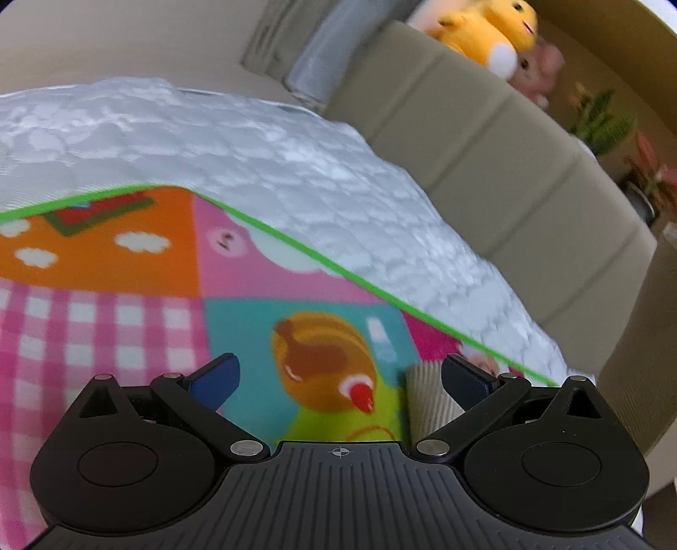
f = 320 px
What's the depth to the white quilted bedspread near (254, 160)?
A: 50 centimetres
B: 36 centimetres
B

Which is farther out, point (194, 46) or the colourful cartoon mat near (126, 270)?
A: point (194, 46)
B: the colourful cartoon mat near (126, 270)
A

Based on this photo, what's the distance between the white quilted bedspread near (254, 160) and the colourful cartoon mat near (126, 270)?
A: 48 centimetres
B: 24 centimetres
B

